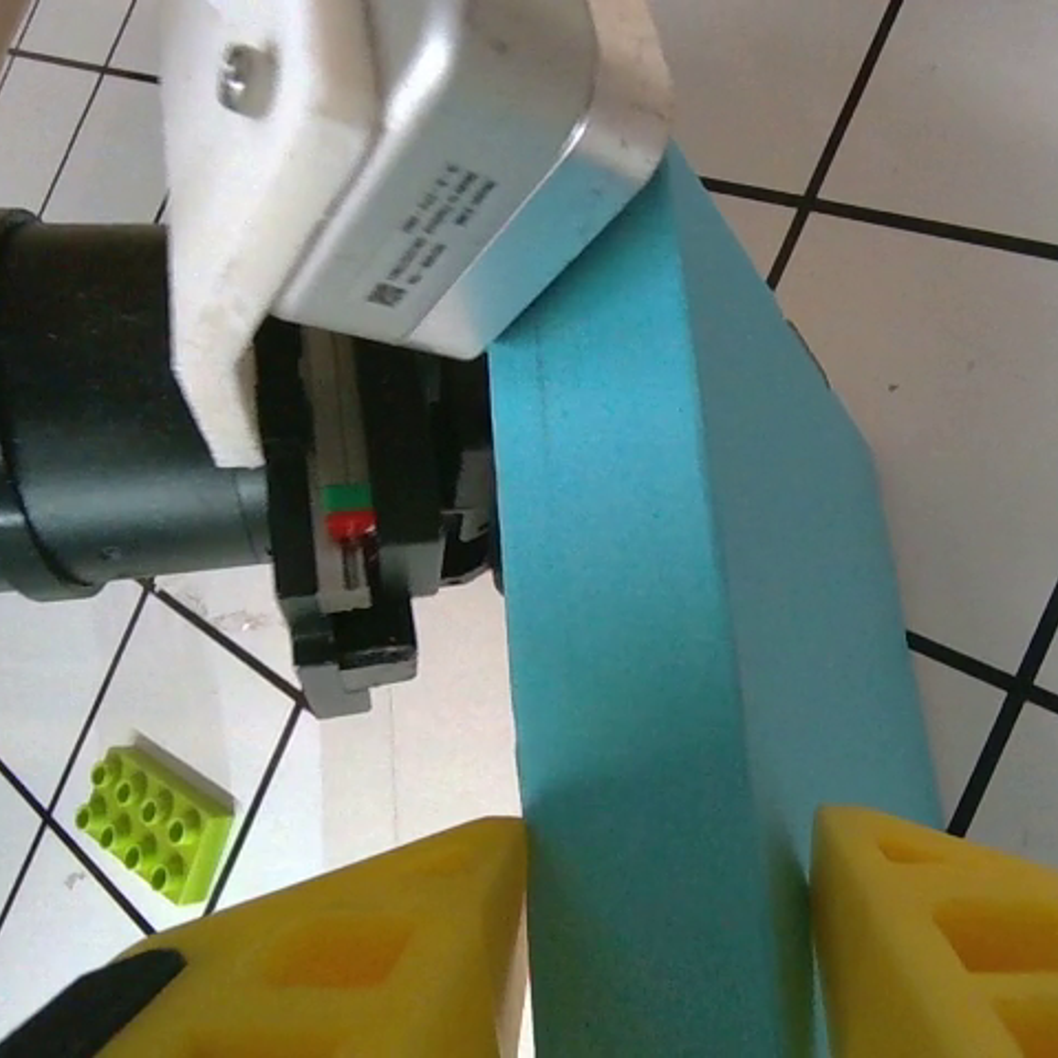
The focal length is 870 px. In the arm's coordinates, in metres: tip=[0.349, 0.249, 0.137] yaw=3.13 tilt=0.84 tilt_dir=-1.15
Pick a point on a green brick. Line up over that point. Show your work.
Green brick: at (168, 827)
Where the gripper would land: (668, 859)
Gap right in the picture ≈ -0.238 m
Gap up in the picture ≈ -0.003 m
Picture right, in the arm's axes = (cos(yaw), sin(yaw)) = (cos(3.13), sin(3.13)) = (-1.000, 0.012)
Picture up, in the arm's axes = (-sin(yaw), cos(yaw)) = (-0.012, -1.000)
Move = gap right × picture right + gap up × picture up = -0.238 × (-1.000, 0.012) + (-0.003) × (-0.012, -1.000) = (0.238, 0.000) m
Target = tip + move = (0.349, 0.249) + (0.238, 0.000) = (0.587, 0.249) m
Length of the move = √(0.238² + 0.000²) = 0.238 m
Lined up before the move (within 0.02 m)? 0.238 ≥ 0.02, so no
